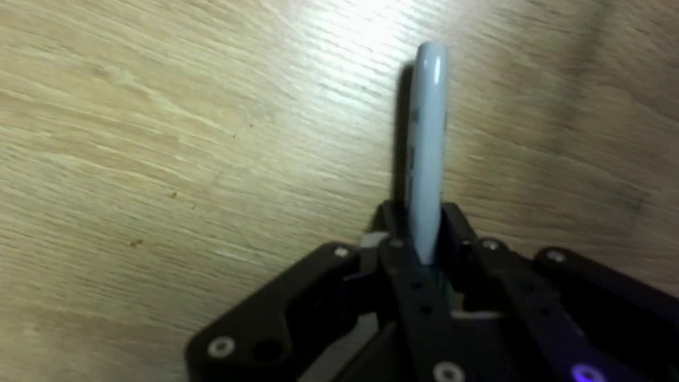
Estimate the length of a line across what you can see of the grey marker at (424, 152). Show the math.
Real span ≈ 1.4 cm
Edge pixels: (407, 152), (442, 154)
Span in the image = √((442 - 407)² + (154 - 152)²) = 35 px
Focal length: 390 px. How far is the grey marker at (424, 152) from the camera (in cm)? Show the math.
Distance from the camera = focal length × real span / span in the image = 390 × 1.4 / 35 = 15.6 cm
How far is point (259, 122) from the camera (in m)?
0.167
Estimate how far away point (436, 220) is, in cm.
15.3
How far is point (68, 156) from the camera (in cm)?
16.0
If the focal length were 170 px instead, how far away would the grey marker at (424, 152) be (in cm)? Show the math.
Distance from the camera = focal length × real span / span in the image = 170 × 1.4 / 35 = 6.8 cm
